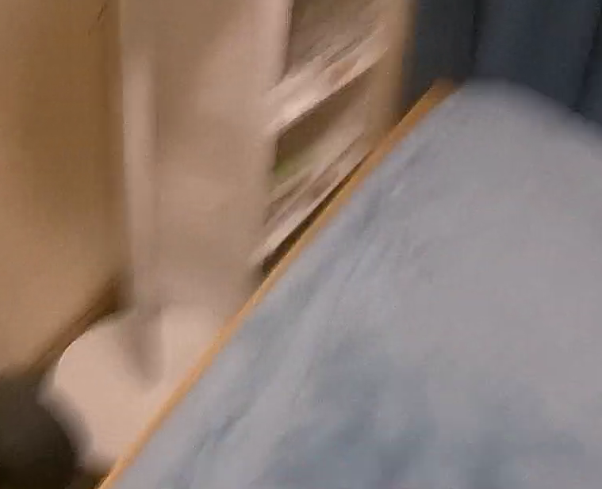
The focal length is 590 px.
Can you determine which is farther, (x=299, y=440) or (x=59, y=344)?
(x=59, y=344)

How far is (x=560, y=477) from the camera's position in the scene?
36.3cm

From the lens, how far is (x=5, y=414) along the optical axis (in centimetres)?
66.0

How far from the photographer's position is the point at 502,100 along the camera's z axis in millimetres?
937

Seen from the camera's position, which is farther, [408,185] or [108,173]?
[108,173]

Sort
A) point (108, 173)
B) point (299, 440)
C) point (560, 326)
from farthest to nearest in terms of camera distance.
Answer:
1. point (108, 173)
2. point (560, 326)
3. point (299, 440)

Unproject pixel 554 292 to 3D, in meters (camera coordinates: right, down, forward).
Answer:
(0.244, 0.037, 0.534)

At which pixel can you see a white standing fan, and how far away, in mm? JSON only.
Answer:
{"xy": [189, 151], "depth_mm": 906}

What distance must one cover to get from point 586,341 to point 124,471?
1.330 ft

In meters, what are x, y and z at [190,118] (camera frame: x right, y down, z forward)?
(-0.162, -0.194, 0.873)

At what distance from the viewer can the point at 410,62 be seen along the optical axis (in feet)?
3.939

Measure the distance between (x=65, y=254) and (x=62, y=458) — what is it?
0.338 meters

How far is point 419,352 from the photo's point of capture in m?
0.432

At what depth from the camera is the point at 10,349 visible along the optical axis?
0.830 m

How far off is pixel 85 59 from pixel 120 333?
45.5 cm

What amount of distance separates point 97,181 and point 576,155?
737 mm

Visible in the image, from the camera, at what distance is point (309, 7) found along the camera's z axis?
0.847 metres

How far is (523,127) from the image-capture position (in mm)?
849

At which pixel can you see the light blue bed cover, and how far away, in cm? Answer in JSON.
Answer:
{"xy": [514, 310], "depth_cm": 49.7}
